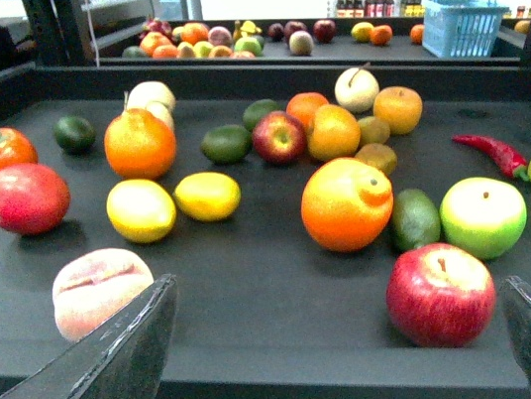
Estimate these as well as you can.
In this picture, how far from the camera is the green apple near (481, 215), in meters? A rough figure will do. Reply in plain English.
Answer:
The camera is 0.39m from the green apple near (481, 215).
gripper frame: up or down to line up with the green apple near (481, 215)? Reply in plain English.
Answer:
To aim directly at the green apple near (481, 215), the end effector must shift, in its own frame, down.
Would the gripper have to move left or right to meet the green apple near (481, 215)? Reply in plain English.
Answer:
I'm going with right.
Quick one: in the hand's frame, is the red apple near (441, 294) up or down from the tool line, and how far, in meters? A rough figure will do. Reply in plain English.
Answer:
For the arm to point straight at the red apple near (441, 294), its up/down shift in the gripper frame is 0.13m down.
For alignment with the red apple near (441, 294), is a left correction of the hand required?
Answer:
No.
